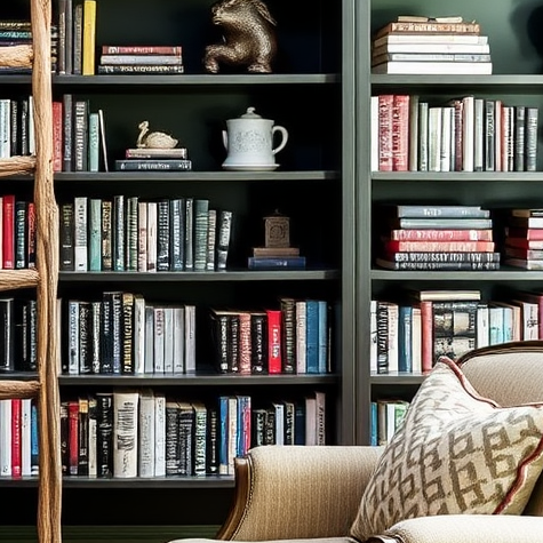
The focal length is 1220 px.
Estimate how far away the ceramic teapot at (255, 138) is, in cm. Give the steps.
Opposite edges: (222, 136), (288, 136)
True size ≈ 18.2 cm
Apparent size = 288 − 222 = 66 px
Depth = focal length × true size / apparent size = 1220 × 18.2 / 66 = 336.4 cm
